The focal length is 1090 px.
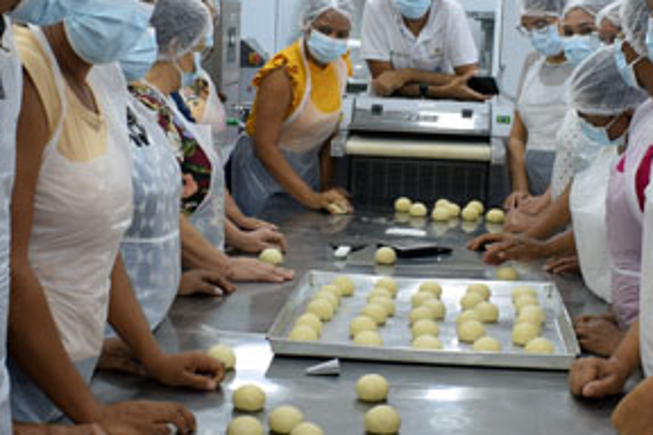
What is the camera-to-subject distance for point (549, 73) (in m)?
4.83

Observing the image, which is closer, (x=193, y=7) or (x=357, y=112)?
(x=193, y=7)

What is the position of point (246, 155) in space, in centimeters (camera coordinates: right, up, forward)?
(-33, 26, 452)

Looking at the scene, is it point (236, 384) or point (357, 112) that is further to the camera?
point (357, 112)

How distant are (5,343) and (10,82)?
41cm

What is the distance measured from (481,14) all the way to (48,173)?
10.3 metres

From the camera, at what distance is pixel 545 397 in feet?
7.04

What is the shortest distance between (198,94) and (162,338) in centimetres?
202

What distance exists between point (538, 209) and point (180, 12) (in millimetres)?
1583

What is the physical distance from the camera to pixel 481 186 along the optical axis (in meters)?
4.52

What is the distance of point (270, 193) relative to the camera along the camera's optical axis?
4475 millimetres

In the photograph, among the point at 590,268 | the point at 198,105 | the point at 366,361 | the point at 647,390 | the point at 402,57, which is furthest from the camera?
the point at 402,57

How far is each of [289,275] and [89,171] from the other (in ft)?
4.15

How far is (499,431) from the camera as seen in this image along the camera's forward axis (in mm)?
1955

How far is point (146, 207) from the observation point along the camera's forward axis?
2460 millimetres

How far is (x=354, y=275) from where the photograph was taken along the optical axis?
3058 mm

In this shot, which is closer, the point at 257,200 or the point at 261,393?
the point at 261,393

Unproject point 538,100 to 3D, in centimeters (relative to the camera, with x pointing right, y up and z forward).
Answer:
(93, 51, 476)

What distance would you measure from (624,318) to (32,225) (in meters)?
1.43

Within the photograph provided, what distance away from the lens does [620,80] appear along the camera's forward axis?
2938 millimetres

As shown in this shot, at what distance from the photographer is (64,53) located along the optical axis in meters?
1.95

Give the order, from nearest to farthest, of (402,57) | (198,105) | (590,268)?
(590,268) < (198,105) < (402,57)

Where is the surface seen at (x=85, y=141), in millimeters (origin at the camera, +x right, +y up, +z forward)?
(-424, 134, 1926)
